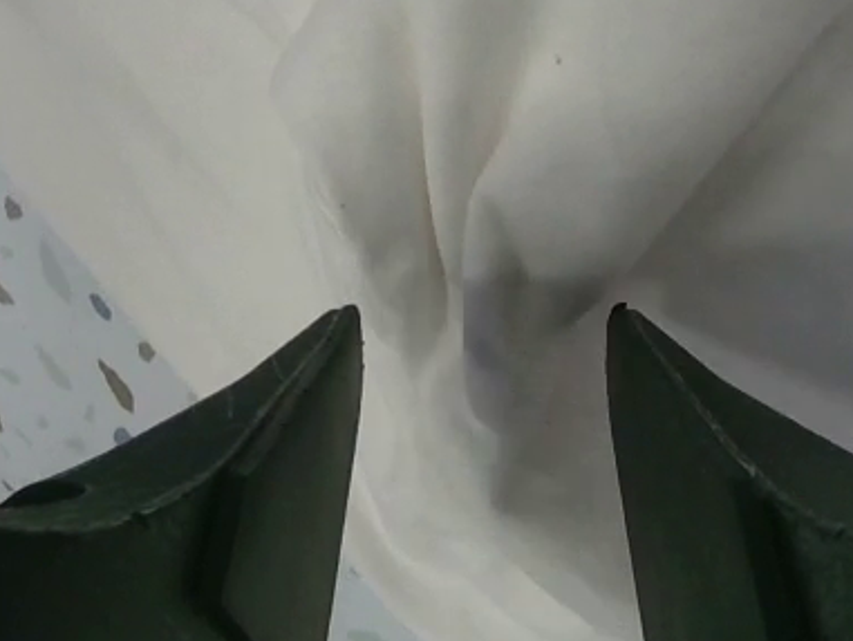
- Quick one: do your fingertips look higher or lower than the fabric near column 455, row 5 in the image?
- Lower.
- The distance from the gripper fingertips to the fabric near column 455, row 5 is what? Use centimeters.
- 5.5 centimeters.
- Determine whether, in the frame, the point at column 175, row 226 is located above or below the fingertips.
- Above.
